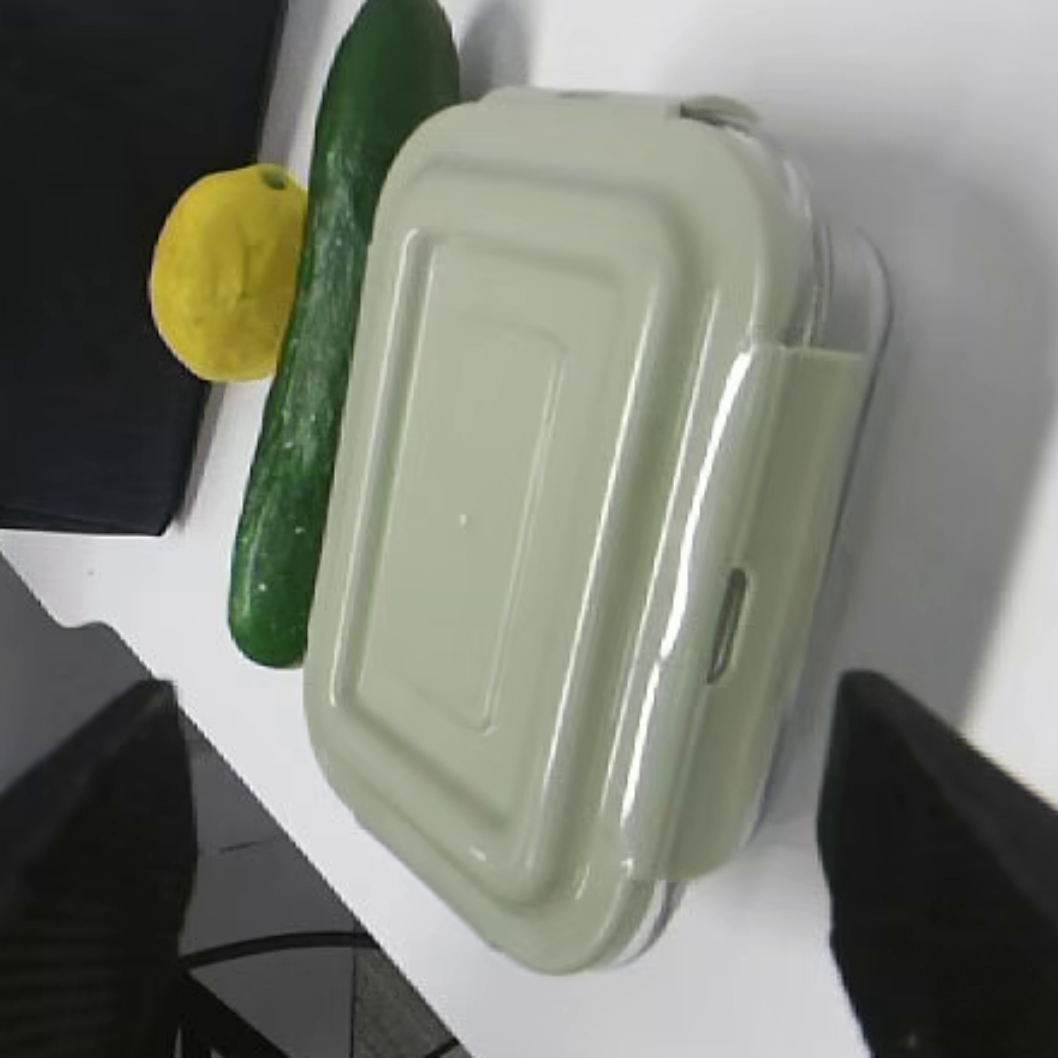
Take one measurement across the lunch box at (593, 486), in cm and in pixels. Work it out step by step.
Real span ≈ 14.4 cm
Endpoints: (511, 957), (662, 100)
Apparent span = √((662 - 511)² + (957 - 100)²) = 870 px
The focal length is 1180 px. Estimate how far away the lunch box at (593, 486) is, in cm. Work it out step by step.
Depth = focal length × real span / apparent span = 1180 × 14.4 / 870 = 19.5 cm
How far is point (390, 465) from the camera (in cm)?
22.9
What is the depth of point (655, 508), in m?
0.18
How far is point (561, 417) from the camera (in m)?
0.19
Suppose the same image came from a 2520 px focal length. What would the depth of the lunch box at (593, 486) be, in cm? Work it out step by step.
Depth = focal length × real span / apparent span = 2520 × 14.4 / 870 = 41.7 cm
